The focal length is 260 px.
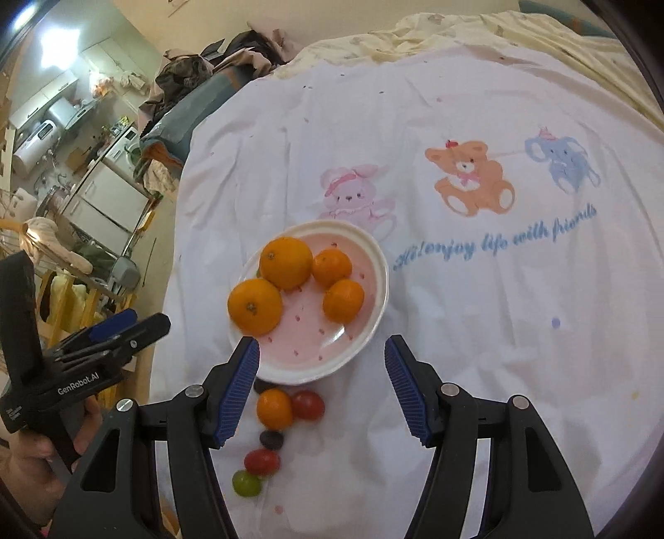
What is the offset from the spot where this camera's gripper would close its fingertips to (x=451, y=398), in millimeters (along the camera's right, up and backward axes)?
(41, -3, 60)

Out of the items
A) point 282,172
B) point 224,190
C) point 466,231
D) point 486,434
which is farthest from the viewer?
point 224,190

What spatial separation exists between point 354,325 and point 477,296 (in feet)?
0.41

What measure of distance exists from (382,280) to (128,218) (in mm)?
2669

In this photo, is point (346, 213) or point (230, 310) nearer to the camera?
point (230, 310)

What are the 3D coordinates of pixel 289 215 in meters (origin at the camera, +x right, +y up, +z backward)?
(-0.047, 0.086, -0.354)

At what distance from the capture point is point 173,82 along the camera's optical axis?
0.55 m

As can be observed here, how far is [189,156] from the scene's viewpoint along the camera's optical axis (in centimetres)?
45.8

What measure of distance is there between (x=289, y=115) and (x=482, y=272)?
0.52 meters

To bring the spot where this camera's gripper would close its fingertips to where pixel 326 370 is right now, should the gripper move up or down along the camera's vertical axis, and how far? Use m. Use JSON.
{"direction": "down", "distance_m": 0.048}

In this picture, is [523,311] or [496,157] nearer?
[523,311]

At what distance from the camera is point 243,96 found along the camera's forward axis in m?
0.56

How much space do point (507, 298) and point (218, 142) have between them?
604 millimetres

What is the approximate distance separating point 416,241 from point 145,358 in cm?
150.1

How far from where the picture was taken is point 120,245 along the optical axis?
6.113 feet

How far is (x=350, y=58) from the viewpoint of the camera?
58.3 cm

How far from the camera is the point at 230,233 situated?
386 millimetres

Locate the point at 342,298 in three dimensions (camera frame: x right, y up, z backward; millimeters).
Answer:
(19, -21, -238)

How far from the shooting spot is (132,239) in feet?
6.33

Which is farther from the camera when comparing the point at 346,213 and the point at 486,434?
the point at 346,213

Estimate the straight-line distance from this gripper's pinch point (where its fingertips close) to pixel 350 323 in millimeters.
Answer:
129

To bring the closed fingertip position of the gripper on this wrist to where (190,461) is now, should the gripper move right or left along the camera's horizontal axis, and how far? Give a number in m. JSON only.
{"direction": "left", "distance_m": 0.035}

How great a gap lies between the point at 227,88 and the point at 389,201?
706 millimetres

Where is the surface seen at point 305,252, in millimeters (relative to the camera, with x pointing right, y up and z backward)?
(-20, 27, -290)

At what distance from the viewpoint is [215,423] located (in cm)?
6.4

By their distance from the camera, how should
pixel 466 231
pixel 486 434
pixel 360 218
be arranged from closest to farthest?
pixel 486 434, pixel 466 231, pixel 360 218

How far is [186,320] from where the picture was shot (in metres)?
0.32
